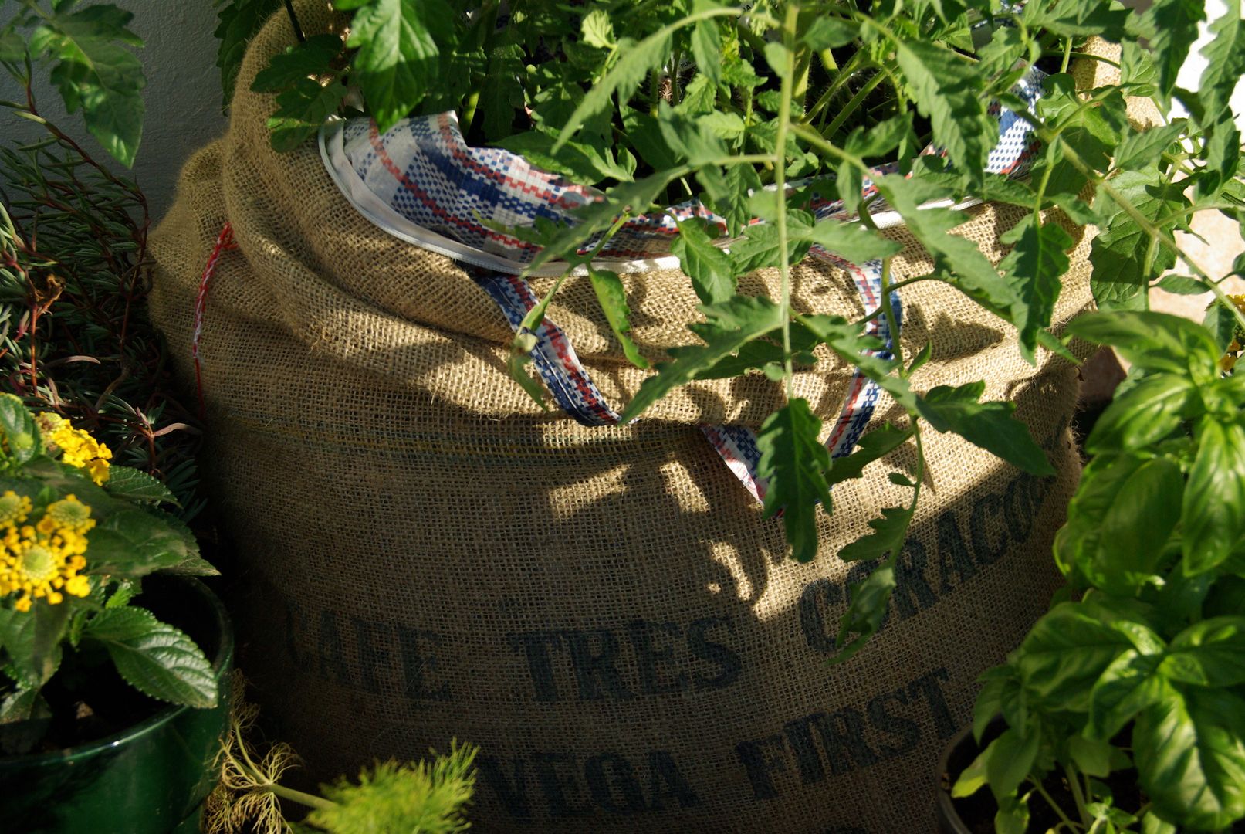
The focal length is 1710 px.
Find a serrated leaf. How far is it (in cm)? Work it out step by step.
Pixel: (794, 473)
Opposite edges: (788, 402), (803, 561)
Size in the image = sqrt((803 - 788)**2 + (561 - 402)**2) = 160 px
Physical size ~ 6.3 cm
Distance = focal length * physical size / size in the image = 1710 * 6.3 / 160 = 67.3 cm
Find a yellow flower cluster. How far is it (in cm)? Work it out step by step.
Pixel: (76, 445)
Opposite edges: (38, 415), (107, 473)
Size in the image = sqrt((107 - 38)**2 + (473 - 415)**2) = 90 px
Physical size ~ 4.1 cm
Distance = focal length * physical size / size in the image = 1710 * 4.1 / 90 = 77.9 cm
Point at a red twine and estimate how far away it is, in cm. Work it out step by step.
Pixel: (203, 303)
Opposite edges: (201, 417), (225, 223)
Size in the image = sqrt((225 - 201)**2 + (417 - 223)**2) = 195 px
Physical size ~ 10.6 cm
Distance = focal length * physical size / size in the image = 1710 * 10.6 / 195 = 93.0 cm
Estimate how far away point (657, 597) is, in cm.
86.7
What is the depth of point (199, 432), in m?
0.95
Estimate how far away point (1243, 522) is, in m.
0.64
